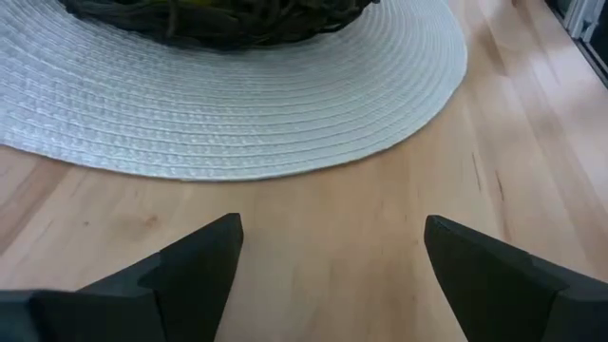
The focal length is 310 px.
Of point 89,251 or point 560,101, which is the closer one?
point 89,251

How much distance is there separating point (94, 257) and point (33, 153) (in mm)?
54

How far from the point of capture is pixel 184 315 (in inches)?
2.65

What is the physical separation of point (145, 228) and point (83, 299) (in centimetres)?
8.0

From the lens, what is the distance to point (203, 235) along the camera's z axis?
0.279ft

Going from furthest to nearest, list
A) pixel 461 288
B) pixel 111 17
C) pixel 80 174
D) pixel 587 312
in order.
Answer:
1. pixel 111 17
2. pixel 80 174
3. pixel 461 288
4. pixel 587 312

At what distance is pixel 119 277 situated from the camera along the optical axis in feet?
0.203

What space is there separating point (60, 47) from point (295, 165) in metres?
0.128

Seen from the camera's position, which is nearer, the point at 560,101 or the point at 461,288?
the point at 461,288

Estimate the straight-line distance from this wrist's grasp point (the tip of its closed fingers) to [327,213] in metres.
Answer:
0.026

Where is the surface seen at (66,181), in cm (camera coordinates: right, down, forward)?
(-9.3, 0.3, 11.8)

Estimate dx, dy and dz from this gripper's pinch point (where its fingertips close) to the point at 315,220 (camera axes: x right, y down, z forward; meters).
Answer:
(-0.006, 0.001, 0.023)

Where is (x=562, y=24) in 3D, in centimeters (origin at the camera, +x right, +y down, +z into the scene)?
(27.1, -15.9, 32.2)

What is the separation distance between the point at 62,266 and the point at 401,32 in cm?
23.8

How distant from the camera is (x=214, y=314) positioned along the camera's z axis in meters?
0.083

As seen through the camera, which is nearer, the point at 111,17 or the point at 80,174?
the point at 80,174

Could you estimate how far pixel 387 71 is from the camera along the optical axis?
200mm

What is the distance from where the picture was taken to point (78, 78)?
14.2 centimetres

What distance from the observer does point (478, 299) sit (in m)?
0.079

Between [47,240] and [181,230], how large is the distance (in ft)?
0.139

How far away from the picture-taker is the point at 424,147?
6.82 inches

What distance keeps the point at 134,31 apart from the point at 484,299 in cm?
19.8

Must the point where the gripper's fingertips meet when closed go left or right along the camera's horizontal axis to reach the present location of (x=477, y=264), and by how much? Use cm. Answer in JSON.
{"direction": "right", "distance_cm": 3.4}

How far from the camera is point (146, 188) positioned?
0.123m

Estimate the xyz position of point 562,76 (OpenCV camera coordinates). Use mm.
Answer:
(215, -82, 256)

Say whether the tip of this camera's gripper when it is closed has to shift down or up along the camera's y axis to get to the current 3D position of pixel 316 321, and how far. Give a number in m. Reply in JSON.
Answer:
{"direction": "down", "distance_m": 0.034}

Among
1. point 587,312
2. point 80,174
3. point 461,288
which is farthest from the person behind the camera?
point 80,174
